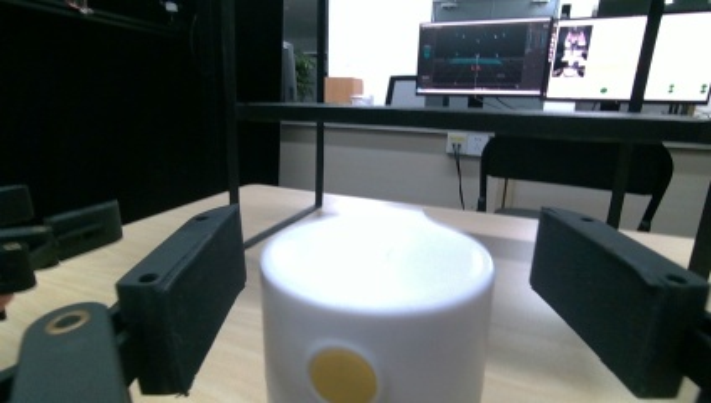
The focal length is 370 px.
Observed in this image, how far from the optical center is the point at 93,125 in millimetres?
1208

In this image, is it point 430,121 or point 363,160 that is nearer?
point 430,121

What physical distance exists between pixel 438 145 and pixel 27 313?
1355 millimetres

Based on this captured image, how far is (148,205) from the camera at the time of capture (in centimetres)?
144.7

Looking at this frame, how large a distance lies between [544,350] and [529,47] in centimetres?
176.5

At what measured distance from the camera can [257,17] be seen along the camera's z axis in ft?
4.84

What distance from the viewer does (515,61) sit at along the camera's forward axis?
66.41 inches

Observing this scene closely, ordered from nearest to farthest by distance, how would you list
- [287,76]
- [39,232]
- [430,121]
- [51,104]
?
[39,232]
[430,121]
[51,104]
[287,76]

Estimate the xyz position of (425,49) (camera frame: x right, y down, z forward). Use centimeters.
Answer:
(35.2, -76.0, 182.4)

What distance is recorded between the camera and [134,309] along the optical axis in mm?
62

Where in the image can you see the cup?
[376, 309]

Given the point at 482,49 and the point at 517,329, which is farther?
the point at 482,49

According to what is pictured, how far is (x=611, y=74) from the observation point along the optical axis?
1.52 meters

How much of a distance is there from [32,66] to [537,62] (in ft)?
6.16

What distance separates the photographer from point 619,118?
0.735 ft

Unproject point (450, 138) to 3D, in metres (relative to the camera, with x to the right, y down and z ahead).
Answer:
(0.376, -0.248, 1.439)

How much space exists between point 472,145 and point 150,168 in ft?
4.16

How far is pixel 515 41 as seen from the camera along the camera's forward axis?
1.67m
